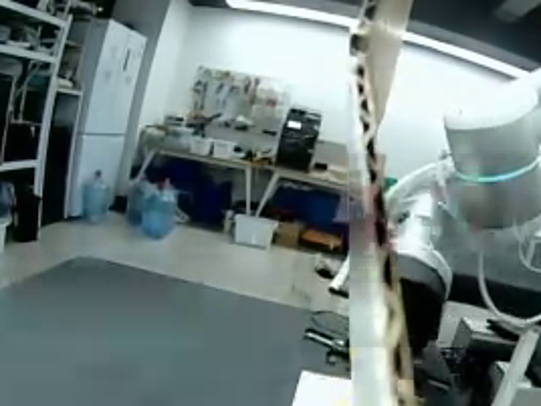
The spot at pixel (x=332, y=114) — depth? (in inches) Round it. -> about 191 in
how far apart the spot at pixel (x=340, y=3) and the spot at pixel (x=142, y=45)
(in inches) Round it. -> about 87 in
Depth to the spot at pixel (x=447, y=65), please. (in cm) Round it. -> about 460 cm
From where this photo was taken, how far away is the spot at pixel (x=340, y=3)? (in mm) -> about 4370 mm
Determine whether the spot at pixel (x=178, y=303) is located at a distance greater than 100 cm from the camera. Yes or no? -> no
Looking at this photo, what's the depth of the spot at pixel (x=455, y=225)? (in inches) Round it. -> about 18 in
